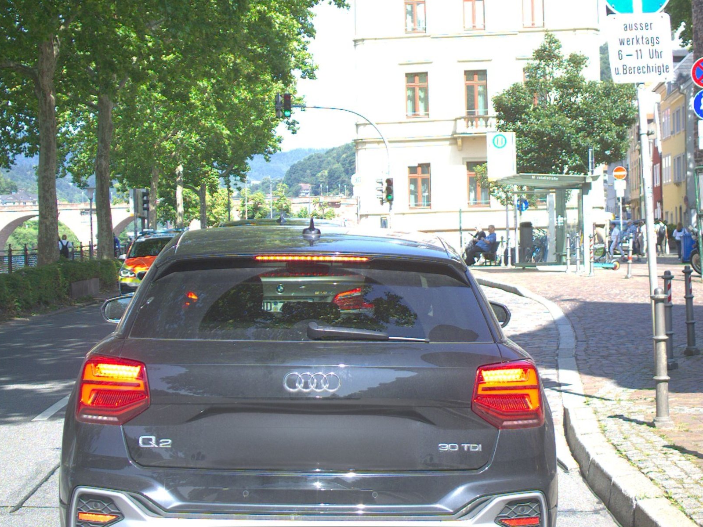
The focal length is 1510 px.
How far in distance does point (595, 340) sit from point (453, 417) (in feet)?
42.8

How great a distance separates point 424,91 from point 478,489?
65.0 metres

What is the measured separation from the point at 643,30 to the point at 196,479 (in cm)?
713

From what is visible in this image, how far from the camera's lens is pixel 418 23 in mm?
69002

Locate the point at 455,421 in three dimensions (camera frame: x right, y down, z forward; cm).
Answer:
(34, 52, 494)

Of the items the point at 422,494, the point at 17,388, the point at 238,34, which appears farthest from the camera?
the point at 238,34

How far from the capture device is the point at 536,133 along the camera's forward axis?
44.2m

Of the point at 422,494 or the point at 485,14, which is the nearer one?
the point at 422,494

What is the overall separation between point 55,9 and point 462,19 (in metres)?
38.2

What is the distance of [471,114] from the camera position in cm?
6862

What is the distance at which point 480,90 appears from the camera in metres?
68.7

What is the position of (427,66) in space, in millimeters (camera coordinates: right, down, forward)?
(3489, -8951, 68849)

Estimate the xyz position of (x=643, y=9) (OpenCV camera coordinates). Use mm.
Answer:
(2142, -1852, 11067)

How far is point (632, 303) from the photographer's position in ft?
77.6

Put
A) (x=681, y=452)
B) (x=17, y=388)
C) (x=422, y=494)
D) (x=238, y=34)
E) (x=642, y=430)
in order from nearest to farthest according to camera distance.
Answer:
(x=422, y=494) < (x=681, y=452) < (x=642, y=430) < (x=17, y=388) < (x=238, y=34)

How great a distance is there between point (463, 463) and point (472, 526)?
204 millimetres

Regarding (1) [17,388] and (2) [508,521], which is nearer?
(2) [508,521]

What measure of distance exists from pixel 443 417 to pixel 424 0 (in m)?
65.2

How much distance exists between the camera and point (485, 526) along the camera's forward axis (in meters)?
4.97

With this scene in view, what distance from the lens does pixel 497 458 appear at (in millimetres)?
4969

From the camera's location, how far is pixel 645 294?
25.4m

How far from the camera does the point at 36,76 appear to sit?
4676 centimetres

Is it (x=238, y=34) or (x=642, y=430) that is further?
(x=238, y=34)
